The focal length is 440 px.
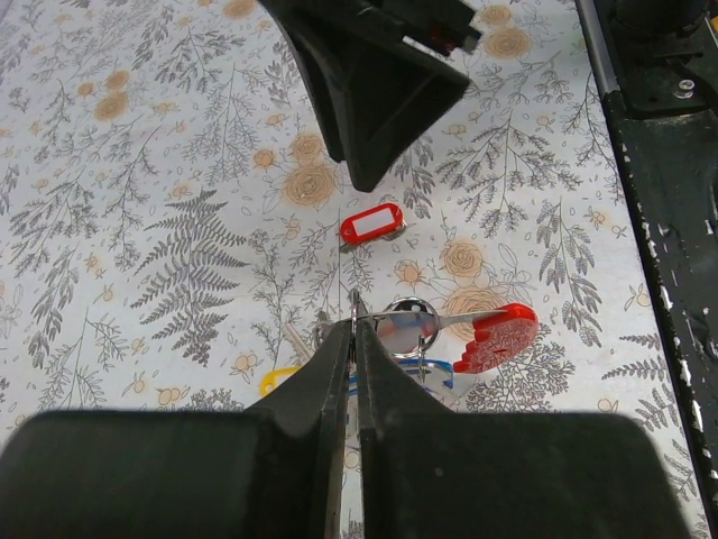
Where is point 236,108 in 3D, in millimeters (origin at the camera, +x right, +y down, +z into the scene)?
(-121, -161, 420)

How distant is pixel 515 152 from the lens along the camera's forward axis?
0.337 metres

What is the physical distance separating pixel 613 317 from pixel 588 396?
54 millimetres

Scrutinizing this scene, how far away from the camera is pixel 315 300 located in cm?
31.5

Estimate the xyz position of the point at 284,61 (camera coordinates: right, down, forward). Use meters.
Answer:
(-0.078, -0.215, 0.436)

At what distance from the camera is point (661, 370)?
0.828ft

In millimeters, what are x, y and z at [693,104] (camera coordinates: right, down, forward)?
(242, -124, 314)

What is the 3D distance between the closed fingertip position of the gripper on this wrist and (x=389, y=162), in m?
0.113

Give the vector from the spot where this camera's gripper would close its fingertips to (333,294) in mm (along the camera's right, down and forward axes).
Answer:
(-16, -5, 165)

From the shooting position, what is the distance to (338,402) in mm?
83

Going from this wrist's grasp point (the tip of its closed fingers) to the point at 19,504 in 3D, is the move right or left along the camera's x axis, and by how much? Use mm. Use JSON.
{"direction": "left", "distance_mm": 20}

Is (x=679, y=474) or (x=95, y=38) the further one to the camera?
(x=95, y=38)

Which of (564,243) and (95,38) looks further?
(95,38)

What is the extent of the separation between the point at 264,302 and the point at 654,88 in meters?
0.335

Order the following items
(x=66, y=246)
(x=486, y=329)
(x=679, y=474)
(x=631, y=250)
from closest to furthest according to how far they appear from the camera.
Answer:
(x=486, y=329) < (x=679, y=474) < (x=631, y=250) < (x=66, y=246)

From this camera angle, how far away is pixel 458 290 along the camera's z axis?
0.298 m

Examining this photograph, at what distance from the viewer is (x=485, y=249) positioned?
0.306 meters

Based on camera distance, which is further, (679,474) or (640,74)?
(640,74)

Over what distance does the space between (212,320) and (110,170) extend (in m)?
0.210

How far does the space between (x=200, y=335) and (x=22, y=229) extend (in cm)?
23.4

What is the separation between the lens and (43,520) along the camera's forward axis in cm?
3.0

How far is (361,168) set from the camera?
22.4 cm

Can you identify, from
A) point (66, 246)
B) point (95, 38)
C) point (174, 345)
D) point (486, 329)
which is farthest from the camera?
point (95, 38)

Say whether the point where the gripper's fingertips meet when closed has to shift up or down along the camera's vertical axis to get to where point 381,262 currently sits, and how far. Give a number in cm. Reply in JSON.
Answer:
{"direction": "up", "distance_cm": 2.8}

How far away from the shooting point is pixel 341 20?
151 millimetres

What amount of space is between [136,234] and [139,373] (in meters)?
0.126

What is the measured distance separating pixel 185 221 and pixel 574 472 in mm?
382
